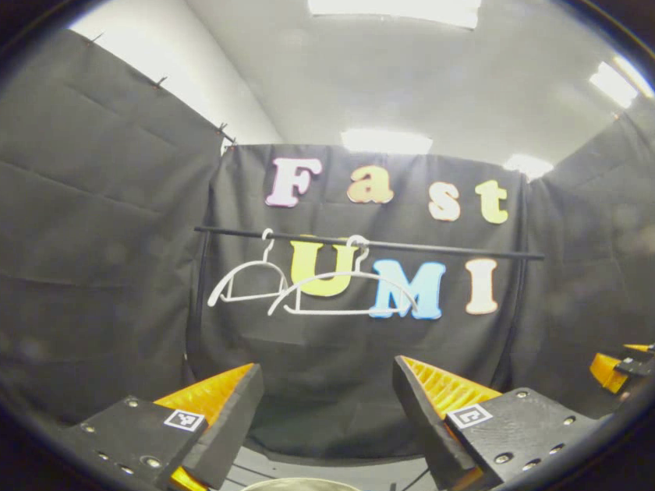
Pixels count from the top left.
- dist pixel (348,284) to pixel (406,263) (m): 0.280
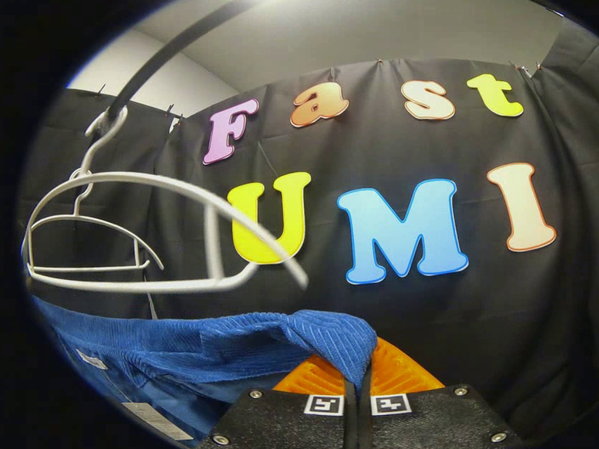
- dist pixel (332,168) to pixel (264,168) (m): 0.246
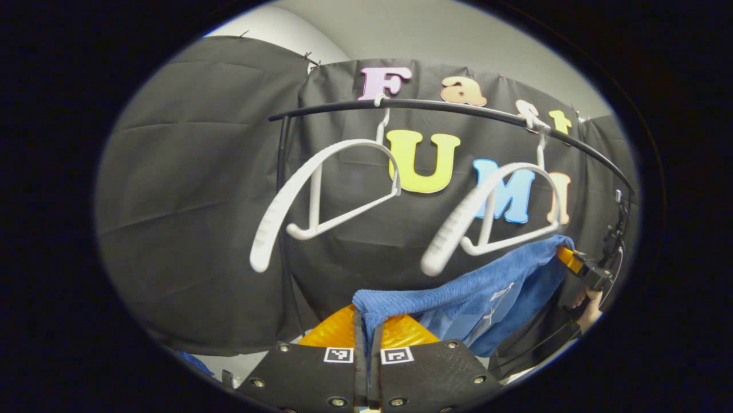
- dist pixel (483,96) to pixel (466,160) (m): 0.461
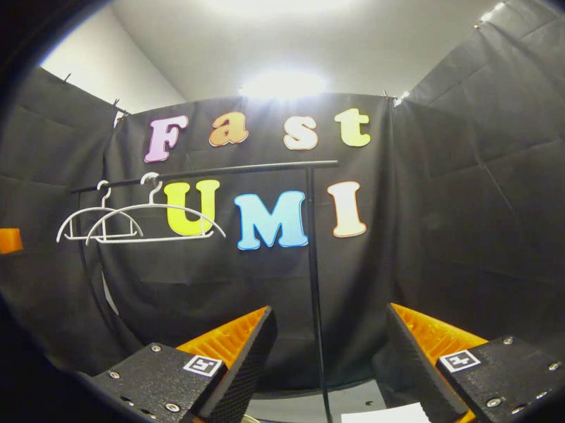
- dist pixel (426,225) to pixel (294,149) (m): 0.757
